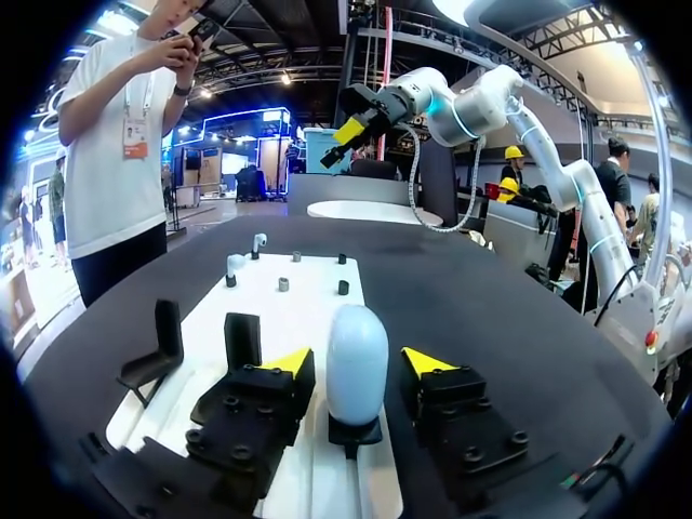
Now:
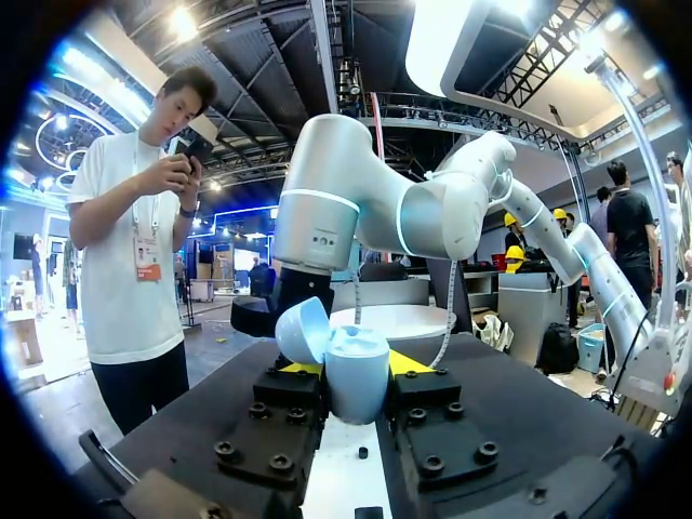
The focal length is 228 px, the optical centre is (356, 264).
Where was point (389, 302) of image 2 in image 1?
[377, 199]
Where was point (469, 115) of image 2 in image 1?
[489, 49]
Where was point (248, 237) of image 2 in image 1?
[237, 141]
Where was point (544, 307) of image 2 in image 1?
[529, 244]
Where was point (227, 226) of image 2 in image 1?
[216, 131]
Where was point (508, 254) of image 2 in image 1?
[502, 184]
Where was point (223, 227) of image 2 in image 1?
[212, 132]
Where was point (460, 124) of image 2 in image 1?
[477, 55]
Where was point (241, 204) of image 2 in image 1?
[233, 109]
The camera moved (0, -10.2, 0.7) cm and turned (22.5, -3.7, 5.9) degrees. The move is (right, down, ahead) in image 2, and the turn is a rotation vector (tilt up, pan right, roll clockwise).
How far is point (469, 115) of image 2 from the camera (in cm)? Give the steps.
In image 1: (489, 49)
Lens distortion: too large to triangulate
Estimated depth ≈ 289.3 cm
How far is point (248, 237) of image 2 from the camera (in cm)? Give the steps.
In image 1: (237, 141)
Lens distortion: too large to triangulate
Estimated depth ≈ 623.7 cm
